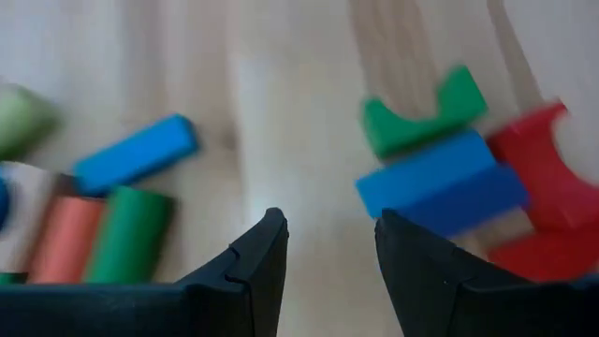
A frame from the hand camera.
1. In photo terms, if a rope tied to the green arch @ [409, 136] is pulled leftwards, does the green arch @ [409, 136] move toward the centre or away from the centre?
toward the centre
2. With the camera's leftward direction counted as positive, is the sideways correction the gripper needs to line up with the blue bar @ [439, 181] negative or positive?
negative
3. Which half of the frame is the better place to drop a tool that must not touch the blue bar @ [439, 181], left or right?
left
